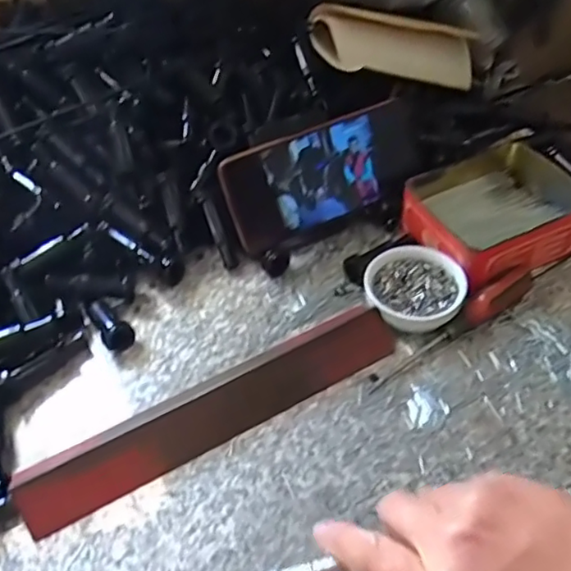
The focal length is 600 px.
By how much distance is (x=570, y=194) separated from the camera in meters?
0.49

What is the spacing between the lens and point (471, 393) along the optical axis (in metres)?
0.41

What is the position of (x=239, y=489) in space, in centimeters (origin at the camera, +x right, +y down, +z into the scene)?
(-2.9, 12.6, 37.3)

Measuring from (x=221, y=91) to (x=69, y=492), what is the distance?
13.45 inches

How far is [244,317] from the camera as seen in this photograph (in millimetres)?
470

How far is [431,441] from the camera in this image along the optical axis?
0.39 metres

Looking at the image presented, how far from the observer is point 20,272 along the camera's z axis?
0.46 m

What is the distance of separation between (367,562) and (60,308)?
1.002 feet

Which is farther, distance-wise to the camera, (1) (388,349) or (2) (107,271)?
(2) (107,271)

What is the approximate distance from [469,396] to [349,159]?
21.1 cm

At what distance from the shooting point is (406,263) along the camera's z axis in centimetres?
46.8

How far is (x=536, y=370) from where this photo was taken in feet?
1.36

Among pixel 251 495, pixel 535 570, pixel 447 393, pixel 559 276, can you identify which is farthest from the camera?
pixel 559 276

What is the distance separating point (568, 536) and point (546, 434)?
150 mm

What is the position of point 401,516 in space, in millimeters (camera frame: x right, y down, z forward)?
(54, 107, 279)

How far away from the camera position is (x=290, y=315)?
0.47m

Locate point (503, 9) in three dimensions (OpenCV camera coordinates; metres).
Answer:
(0.247, -0.314, 0.679)

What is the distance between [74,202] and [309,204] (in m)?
0.20

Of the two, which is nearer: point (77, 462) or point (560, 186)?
point (77, 462)

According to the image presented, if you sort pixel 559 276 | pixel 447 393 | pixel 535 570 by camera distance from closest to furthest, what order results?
pixel 535 570
pixel 447 393
pixel 559 276

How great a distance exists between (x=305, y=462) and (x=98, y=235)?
25.3 centimetres

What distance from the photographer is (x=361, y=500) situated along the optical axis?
364mm

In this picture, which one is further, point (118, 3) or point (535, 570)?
point (118, 3)
